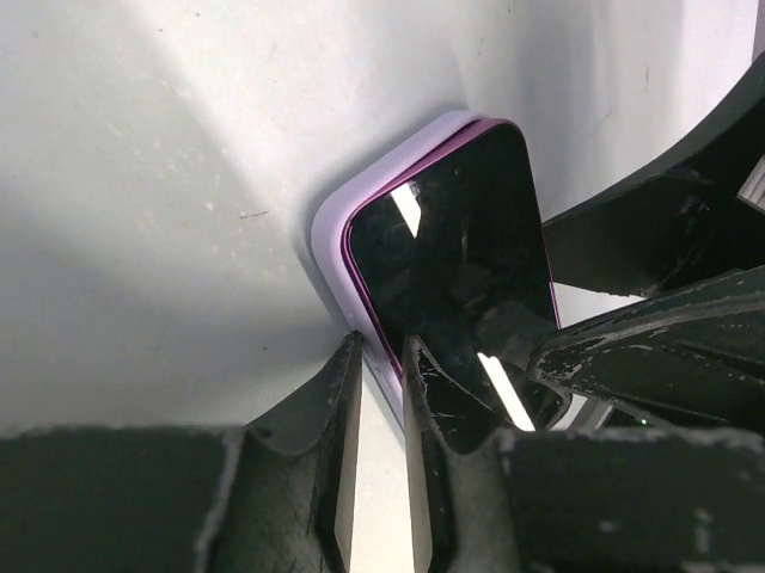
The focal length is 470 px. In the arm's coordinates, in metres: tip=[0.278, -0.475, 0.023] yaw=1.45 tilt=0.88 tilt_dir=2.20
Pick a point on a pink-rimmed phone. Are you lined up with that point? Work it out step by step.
Pink-rimmed phone: at (428, 244)
Spot straight below the gripper: (380, 345)
Error right in the image ≈ 0.010 m
Error up in the image ≈ 0.032 m
Image right, in the arm's axes = (cos(yaw), sin(yaw)) = (cos(1.45), sin(1.45)) = (0.121, 0.993)
Image up, in the arm's axes = (-sin(yaw), cos(yaw)) = (-0.993, 0.121)
Move = error right × image right + error up × image up = 0.010 × (0.121, 0.993) + 0.032 × (-0.993, 0.121) = (-0.031, 0.014) m
New position = tip + move = (0.278, -0.475) + (-0.031, 0.014) = (0.247, -0.461) m
Length of the move = √((-0.031)² + 0.014²) = 0.034 m
Lined up (within 0.02 m)? 0.034 ≥ 0.02, so no
